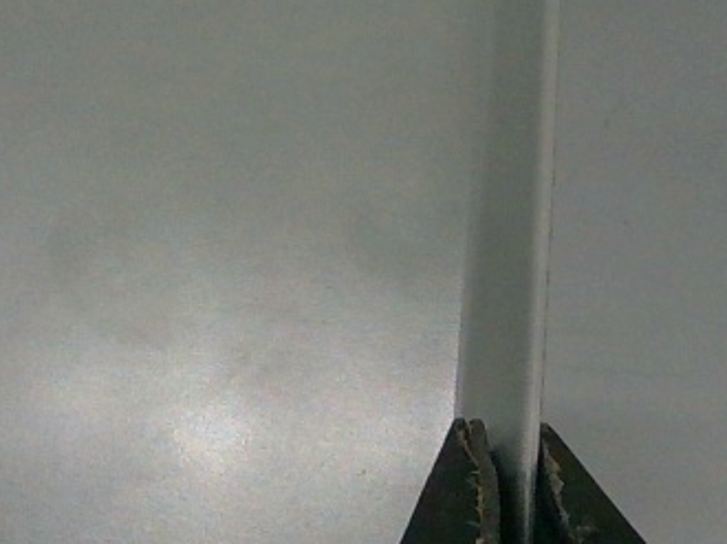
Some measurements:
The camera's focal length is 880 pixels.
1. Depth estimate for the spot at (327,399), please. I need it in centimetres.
11.5cm.
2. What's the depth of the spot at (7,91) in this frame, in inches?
5.1in.
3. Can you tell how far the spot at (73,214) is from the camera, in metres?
0.122m.
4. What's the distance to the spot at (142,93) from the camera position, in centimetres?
12.8cm.
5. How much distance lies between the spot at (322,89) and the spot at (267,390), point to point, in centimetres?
4.5cm.
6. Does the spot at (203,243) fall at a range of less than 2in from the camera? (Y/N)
N.
